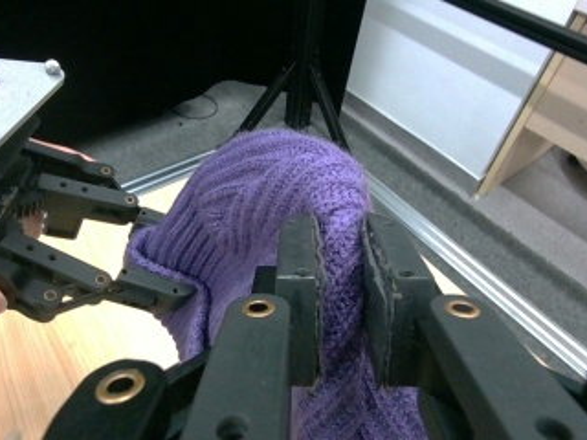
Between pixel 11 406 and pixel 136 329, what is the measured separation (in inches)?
4.81

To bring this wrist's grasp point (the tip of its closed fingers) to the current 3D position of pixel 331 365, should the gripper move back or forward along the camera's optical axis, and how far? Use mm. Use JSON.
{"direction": "back", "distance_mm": 20}

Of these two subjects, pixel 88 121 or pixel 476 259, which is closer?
pixel 476 259

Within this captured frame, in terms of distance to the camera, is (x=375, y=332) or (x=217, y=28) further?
(x=217, y=28)

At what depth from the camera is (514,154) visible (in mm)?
1409

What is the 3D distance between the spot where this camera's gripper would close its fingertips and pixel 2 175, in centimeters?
15.4

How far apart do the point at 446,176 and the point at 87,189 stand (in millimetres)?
1512

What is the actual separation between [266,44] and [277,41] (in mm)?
50

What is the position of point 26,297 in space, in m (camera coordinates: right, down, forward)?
(-0.117, 0.034, 0.177)

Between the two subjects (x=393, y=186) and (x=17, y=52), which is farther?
(x=393, y=186)

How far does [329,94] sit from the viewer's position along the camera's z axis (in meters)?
1.549

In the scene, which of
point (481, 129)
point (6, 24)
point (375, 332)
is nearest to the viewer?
point (375, 332)

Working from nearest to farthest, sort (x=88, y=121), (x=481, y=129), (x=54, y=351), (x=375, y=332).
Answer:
(x=375, y=332), (x=54, y=351), (x=481, y=129), (x=88, y=121)

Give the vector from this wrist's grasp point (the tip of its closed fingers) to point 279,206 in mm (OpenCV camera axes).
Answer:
(-16, -11, 24)

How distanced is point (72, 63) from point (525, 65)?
4.631 ft

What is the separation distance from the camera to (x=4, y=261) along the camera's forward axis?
6.97 inches

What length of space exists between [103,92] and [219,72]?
0.489 meters

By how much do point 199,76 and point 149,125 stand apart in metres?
0.290

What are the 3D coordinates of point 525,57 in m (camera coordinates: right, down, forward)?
(0.687, -0.481, 1.153)

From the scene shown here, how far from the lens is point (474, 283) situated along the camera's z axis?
1216 mm

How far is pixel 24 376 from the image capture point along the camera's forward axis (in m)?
0.392

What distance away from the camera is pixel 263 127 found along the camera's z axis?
1752 millimetres

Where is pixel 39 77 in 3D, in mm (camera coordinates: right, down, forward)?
(-116, -65, 184)

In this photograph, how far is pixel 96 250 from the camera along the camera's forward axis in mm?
498

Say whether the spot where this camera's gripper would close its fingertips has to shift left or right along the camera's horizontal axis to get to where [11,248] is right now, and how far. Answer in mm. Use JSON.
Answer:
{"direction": "left", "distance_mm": 137}

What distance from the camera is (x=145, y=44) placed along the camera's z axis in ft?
4.660

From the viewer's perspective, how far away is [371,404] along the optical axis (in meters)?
0.092
